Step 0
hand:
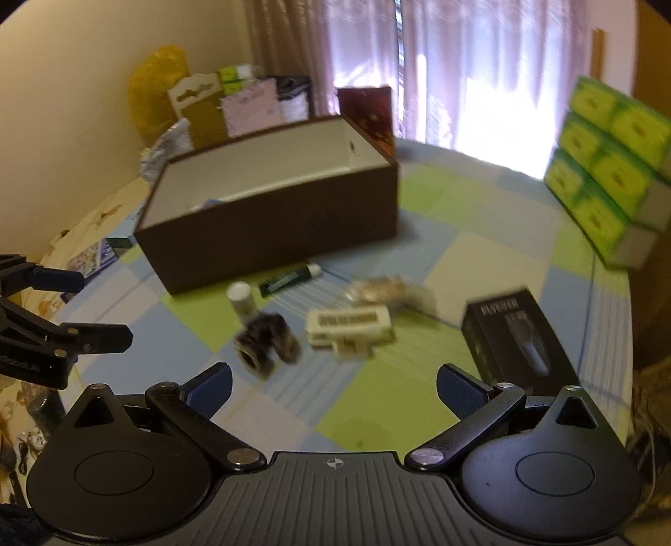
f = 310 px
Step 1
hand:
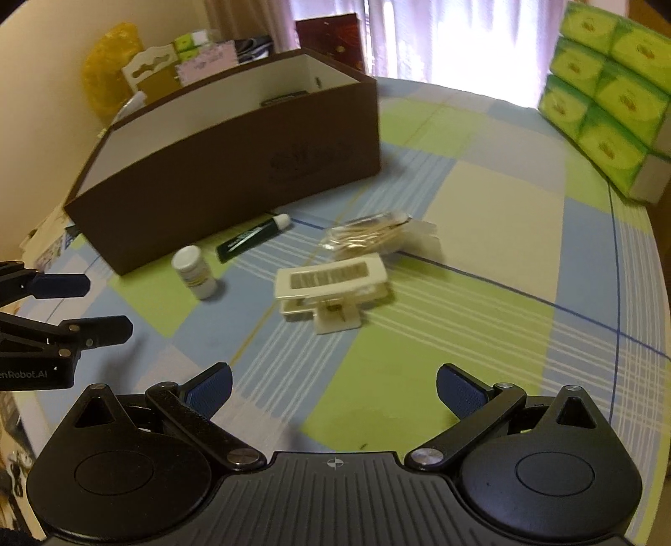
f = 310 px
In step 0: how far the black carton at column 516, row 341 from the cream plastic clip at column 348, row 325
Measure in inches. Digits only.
6.4

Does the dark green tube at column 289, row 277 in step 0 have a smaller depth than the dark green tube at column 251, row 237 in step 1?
Nope.

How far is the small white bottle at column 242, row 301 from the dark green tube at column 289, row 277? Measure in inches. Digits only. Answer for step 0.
3.2

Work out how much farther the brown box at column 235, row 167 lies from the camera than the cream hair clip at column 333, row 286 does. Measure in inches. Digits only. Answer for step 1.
1.6

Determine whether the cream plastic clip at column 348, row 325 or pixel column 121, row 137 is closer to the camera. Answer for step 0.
cream plastic clip at column 348, row 325

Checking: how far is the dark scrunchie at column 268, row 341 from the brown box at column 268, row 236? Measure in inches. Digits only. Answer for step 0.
5.1

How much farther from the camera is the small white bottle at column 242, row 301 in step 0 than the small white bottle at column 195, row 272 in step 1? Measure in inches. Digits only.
3.2

